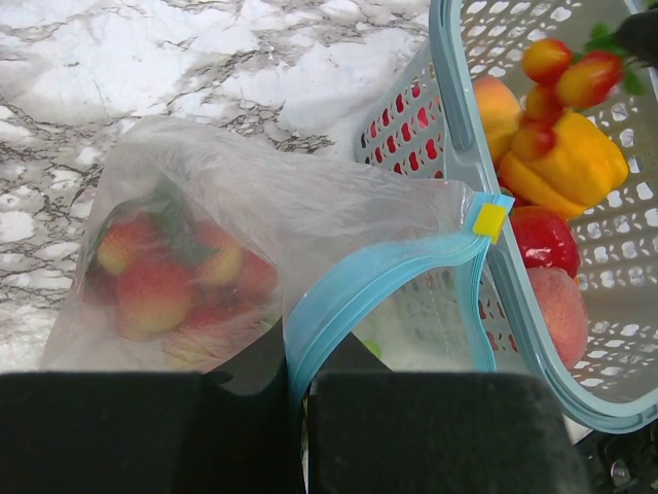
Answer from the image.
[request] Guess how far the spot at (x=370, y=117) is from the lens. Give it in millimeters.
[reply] About 347 millimeters from the camera.
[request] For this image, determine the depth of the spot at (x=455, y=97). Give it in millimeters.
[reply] 217 millimeters.
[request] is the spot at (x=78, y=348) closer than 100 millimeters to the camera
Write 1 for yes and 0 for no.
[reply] 0
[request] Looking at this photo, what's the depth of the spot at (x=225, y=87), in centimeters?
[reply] Roughly 34.5 centimeters.
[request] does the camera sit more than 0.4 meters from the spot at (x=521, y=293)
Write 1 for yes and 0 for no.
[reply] 0
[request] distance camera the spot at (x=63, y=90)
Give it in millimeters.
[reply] It's 296 millimeters away.
